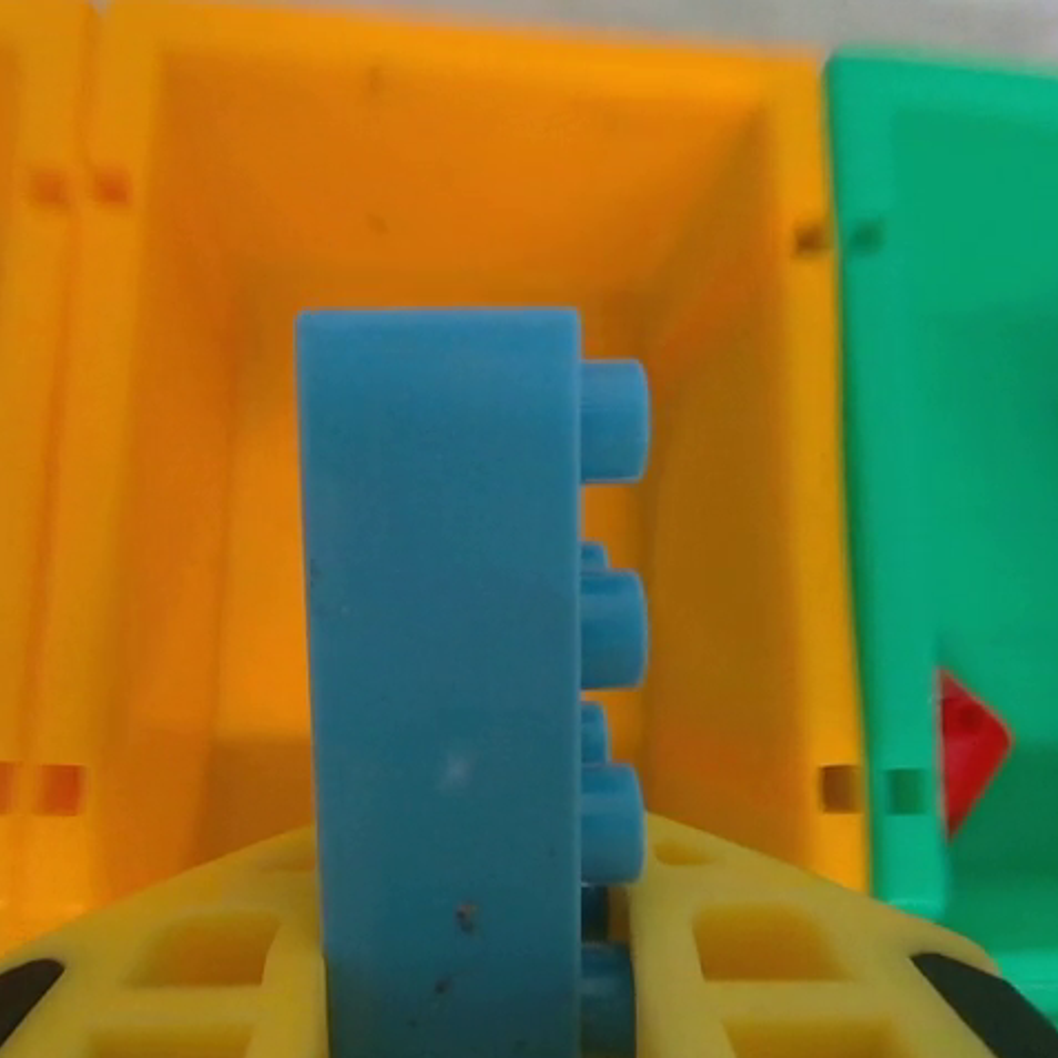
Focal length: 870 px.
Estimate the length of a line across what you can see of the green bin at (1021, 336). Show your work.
Physical size ~ 16.5 cm
Opposite edges: (1012, 69), (1012, 972)
Size in pixels = 972 - 69 = 903 px
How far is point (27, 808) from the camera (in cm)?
11.8
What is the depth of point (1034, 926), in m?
0.178
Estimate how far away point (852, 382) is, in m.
0.140
